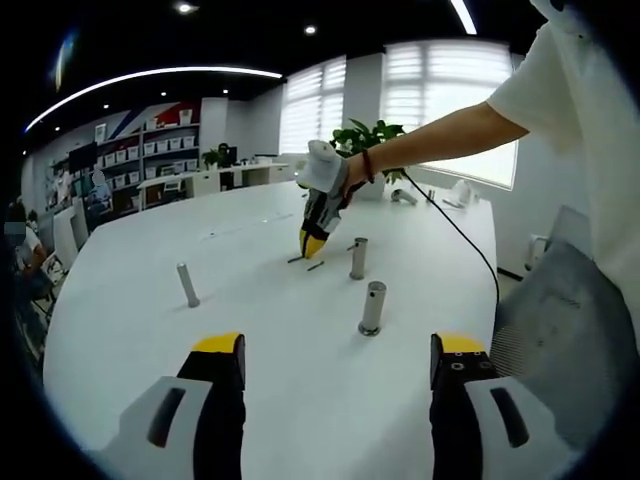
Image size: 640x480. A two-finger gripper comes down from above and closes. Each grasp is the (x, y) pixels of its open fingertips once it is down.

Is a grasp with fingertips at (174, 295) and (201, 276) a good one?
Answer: Yes

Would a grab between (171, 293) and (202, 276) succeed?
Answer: Yes

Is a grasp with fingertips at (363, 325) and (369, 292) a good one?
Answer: Yes

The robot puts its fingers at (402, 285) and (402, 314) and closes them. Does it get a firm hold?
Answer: No

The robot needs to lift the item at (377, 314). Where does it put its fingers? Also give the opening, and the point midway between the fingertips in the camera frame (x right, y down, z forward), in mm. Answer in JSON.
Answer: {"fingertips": [[349, 309], [393, 307]], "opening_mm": 50, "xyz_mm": [41, 71, 220]}

